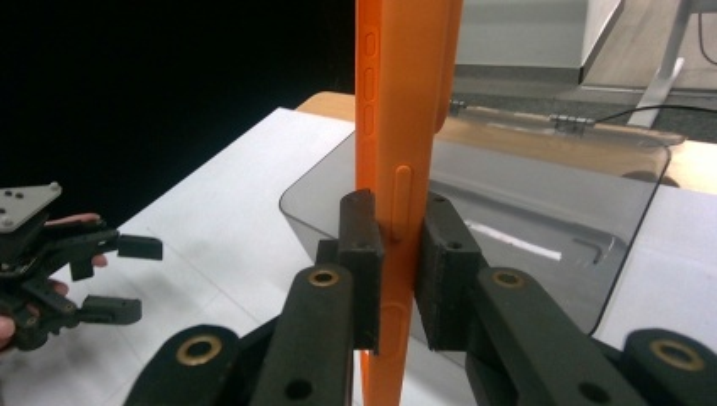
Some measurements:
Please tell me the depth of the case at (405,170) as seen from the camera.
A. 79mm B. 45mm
A
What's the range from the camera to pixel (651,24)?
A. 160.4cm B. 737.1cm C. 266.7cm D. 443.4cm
A
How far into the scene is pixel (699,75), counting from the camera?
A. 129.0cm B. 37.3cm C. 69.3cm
A
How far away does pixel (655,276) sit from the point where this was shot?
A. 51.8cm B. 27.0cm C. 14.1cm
B
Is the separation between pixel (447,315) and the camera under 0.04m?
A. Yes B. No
B
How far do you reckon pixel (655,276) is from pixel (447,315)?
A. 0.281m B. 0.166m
A
